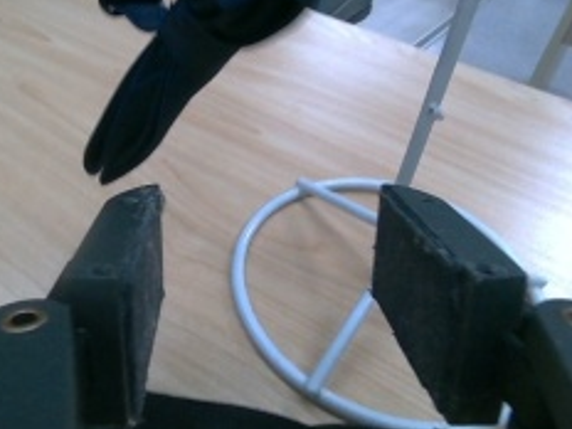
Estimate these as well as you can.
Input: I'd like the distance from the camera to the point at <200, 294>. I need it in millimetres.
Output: 222
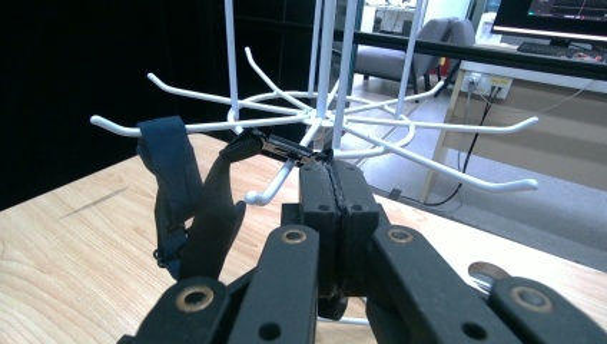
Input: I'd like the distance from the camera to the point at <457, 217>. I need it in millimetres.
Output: 1535
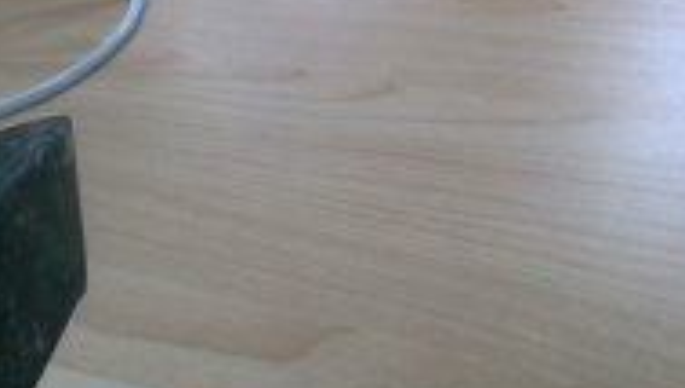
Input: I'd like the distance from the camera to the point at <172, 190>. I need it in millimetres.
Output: 232
